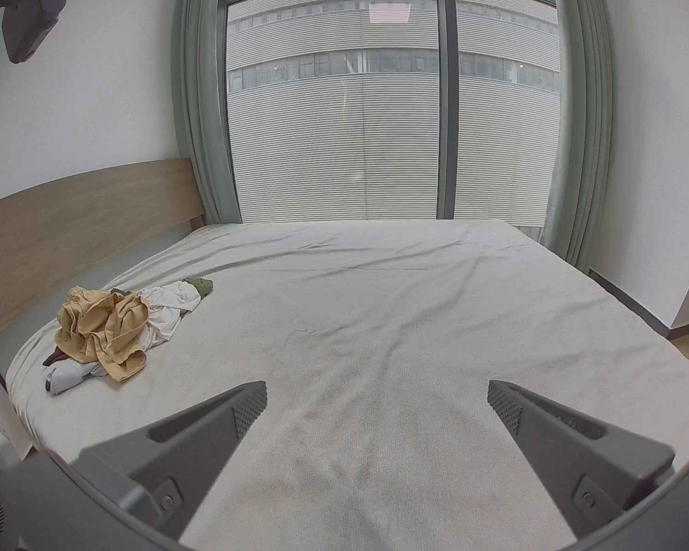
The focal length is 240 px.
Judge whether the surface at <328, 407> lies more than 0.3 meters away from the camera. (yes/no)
Yes

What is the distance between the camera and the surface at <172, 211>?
Approximately 1.246 meters

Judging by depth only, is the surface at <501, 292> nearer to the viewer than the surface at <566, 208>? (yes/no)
Yes

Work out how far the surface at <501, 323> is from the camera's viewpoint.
Approximately 0.470 meters

